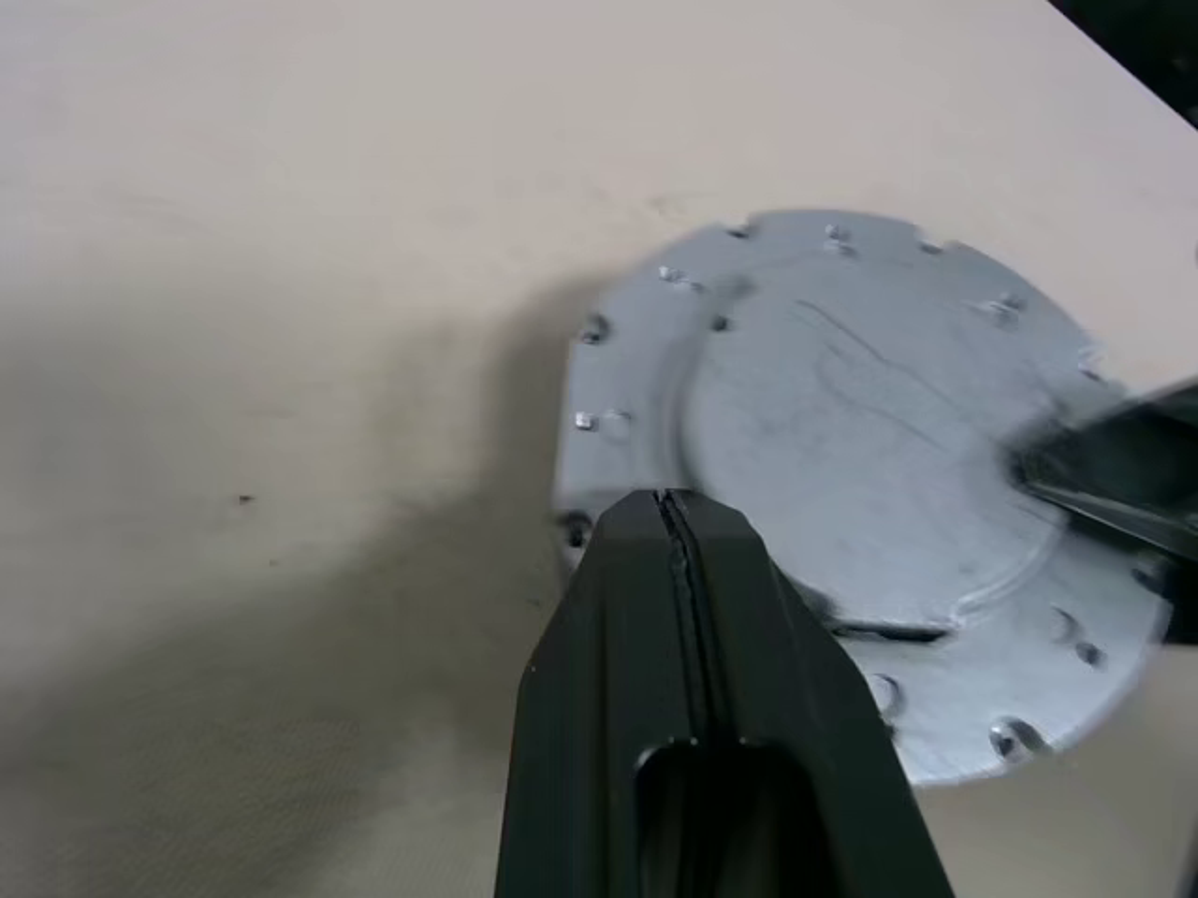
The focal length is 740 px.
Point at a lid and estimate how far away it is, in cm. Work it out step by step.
Pixel: (882, 468)
Endpoints: (603, 297), (1153, 648)
Apparent span = sqrt((1153 - 603)**2 + (648 - 297)**2) = 652 px
Actual span ~ 9.8 cm
Distance = focal length * actual span / apparent span = 740 * 9.8 / 652 = 11.1 cm
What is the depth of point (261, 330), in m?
0.129
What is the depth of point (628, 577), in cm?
7.0
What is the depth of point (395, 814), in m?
0.100
